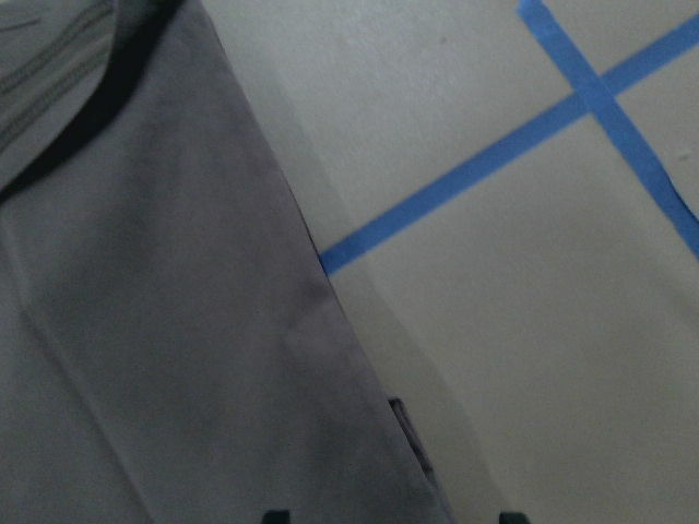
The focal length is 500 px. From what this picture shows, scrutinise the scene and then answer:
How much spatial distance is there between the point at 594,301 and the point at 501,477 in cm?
7.4

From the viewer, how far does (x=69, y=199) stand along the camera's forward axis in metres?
0.225

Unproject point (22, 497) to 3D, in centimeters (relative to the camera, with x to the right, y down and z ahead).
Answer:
(-14.5, 10.5, 22.1)

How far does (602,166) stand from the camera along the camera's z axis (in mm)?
191

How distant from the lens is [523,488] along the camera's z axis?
0.187 metres

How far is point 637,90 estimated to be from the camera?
0.191 metres

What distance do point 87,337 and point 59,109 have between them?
10.4cm

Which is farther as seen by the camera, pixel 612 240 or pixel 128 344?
pixel 128 344

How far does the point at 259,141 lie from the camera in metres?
0.214

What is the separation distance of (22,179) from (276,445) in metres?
0.168

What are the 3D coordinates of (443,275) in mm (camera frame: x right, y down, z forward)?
(37, 6, 199)

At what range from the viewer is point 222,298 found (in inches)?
8.33

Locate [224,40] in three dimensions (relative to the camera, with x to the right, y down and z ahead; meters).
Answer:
(-0.056, -0.097, 0.224)

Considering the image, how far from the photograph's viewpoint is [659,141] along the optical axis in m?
0.188

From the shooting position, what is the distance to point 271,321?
0.208 m

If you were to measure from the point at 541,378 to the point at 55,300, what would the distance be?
0.673ft

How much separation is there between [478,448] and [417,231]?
0.086 meters

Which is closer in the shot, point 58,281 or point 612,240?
point 612,240

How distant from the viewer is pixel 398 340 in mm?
200

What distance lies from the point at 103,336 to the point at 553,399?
0.186 m
